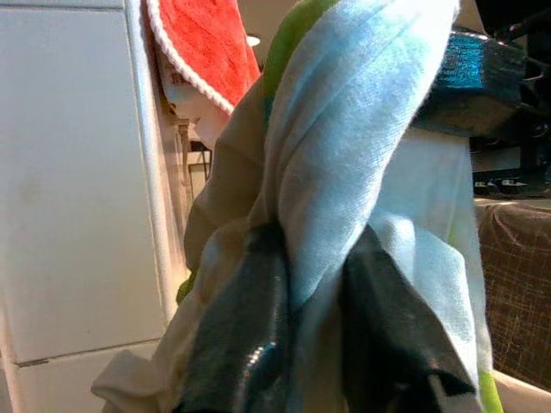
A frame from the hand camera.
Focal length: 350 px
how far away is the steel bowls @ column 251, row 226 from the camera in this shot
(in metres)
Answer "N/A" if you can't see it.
N/A
